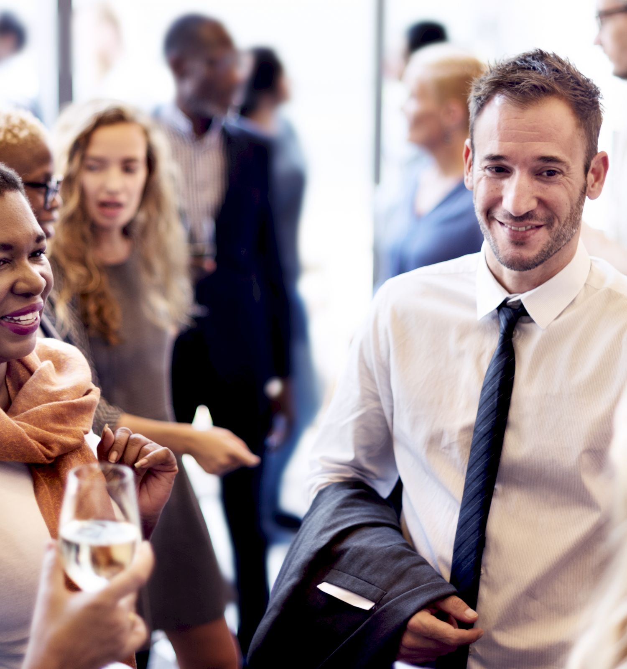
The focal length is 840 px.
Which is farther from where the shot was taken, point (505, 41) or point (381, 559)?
point (505, 41)

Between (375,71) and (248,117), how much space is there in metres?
0.66

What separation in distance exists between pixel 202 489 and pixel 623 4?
266cm

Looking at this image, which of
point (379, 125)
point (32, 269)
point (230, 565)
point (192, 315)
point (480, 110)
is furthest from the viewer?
point (379, 125)

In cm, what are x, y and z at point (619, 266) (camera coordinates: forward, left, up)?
(164, -60, 13)

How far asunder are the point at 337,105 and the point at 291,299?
41.6 inches

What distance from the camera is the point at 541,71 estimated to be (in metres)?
1.33

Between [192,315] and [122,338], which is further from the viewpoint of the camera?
[192,315]

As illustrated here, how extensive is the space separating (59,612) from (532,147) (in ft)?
3.14

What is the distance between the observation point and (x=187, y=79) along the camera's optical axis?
9.02 ft

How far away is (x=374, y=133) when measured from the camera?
378 centimetres

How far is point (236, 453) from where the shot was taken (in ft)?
5.37

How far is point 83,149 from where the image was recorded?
2.08 metres

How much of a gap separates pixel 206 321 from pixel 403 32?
5.19 feet

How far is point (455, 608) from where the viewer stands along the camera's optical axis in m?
1.28

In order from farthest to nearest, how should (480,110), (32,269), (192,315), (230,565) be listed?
(230,565)
(192,315)
(480,110)
(32,269)

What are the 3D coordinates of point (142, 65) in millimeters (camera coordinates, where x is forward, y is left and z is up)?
(3018, 614, 967)

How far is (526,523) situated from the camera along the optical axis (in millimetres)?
1342

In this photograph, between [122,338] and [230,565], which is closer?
[122,338]

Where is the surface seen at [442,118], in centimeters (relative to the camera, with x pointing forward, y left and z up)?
(253, -39, 65)

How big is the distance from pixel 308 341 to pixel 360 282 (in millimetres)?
695

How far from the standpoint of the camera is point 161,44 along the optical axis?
9.21 ft

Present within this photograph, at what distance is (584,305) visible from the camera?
4.47 feet
